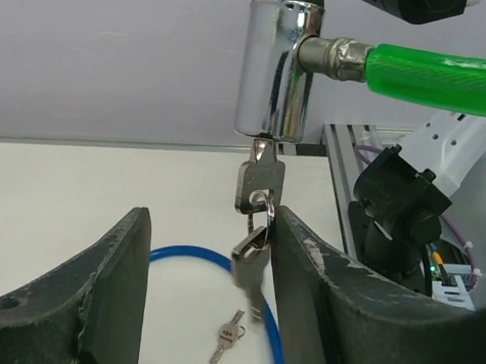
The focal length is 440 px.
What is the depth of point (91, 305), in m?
0.08
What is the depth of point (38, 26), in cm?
72.0
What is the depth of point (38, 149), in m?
0.74
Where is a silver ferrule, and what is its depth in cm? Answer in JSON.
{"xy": [283, 20], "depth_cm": 12.0}
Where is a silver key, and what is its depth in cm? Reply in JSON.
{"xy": [229, 331], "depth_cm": 46.9}
